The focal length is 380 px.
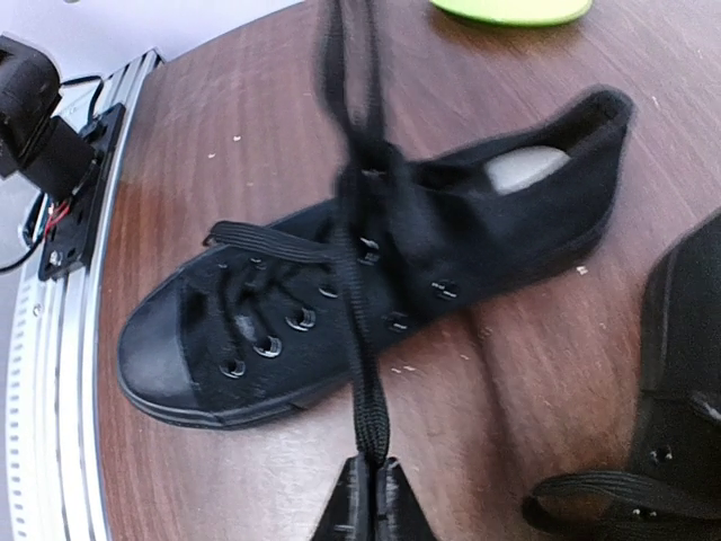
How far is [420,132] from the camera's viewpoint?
218 mm

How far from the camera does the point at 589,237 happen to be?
13.9 centimetres

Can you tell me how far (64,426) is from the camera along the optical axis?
189 mm

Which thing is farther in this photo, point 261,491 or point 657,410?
point 261,491

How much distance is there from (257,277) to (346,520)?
0.338 ft

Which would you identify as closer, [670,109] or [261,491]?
[261,491]

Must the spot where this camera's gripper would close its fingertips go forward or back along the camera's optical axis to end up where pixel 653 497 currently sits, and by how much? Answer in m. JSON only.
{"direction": "back", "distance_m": 0.018}

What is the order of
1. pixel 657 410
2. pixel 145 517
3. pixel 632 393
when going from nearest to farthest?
1. pixel 657 410
2. pixel 632 393
3. pixel 145 517

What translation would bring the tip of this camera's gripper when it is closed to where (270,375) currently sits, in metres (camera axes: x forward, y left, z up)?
(0.043, 0.037, 0.015)

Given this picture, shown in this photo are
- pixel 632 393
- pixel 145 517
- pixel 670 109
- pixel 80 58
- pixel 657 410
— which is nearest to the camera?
pixel 657 410

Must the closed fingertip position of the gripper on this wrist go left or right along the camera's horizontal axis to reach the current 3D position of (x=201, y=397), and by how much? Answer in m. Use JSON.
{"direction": "left", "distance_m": 0.066}

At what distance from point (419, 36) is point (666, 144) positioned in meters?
0.198

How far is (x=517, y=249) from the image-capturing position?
127 millimetres

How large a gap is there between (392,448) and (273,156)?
7.37 inches

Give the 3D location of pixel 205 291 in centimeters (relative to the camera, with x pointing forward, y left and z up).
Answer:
(15.0, 6.7, -1.0)

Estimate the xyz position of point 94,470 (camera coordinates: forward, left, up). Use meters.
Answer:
(0.173, 0.169, -0.126)

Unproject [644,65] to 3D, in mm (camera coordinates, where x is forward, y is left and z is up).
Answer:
(207, -211, 153)

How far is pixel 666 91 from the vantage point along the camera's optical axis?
0.194 metres

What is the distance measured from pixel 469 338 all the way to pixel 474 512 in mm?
76

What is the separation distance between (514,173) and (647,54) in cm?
21.8

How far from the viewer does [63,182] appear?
25.0 cm

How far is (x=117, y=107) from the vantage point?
320 millimetres

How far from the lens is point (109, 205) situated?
0.869ft

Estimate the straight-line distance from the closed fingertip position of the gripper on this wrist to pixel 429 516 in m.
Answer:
0.069

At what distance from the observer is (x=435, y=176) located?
5.47 inches

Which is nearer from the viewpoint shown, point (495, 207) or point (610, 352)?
point (495, 207)

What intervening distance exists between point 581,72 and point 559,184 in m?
0.166
